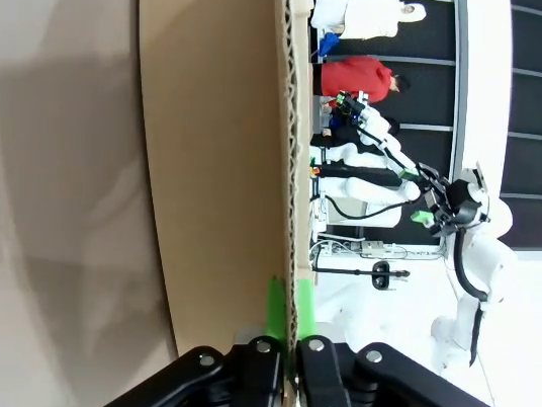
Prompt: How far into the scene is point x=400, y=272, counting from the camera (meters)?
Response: 1.987

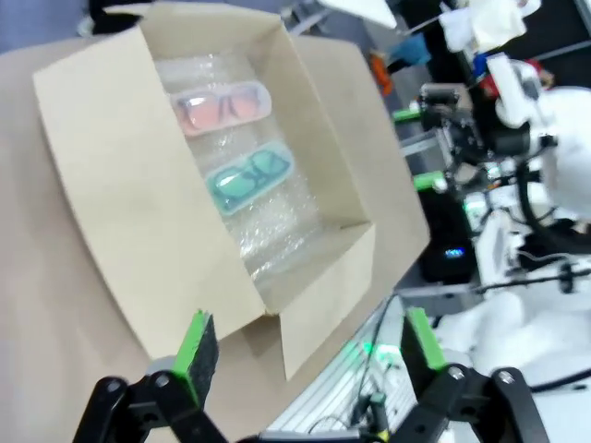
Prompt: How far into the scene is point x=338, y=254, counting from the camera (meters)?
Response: 0.452

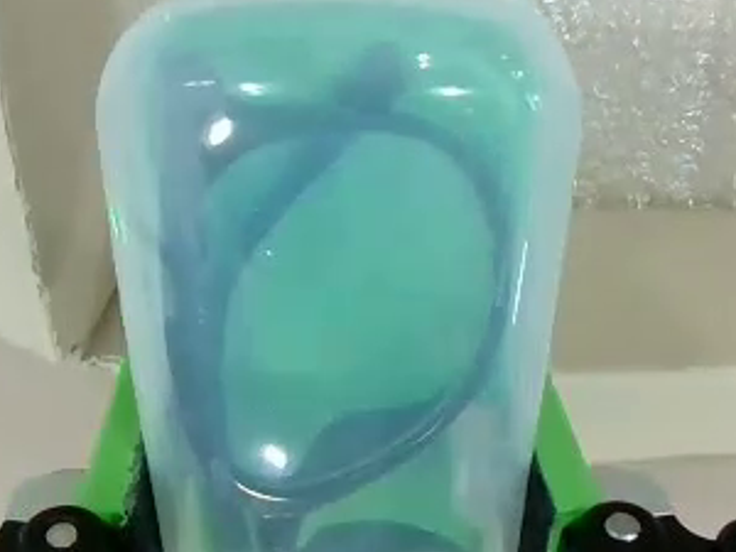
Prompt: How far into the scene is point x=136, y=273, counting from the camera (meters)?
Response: 0.107

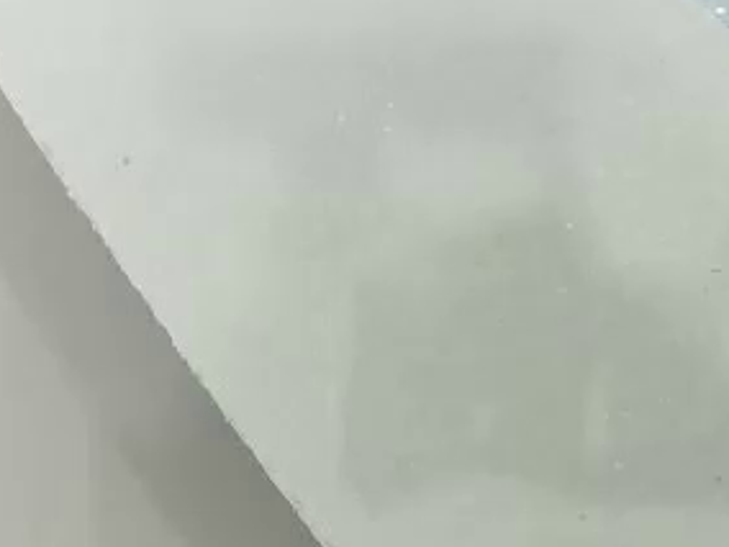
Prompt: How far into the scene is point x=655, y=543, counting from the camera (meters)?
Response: 0.155

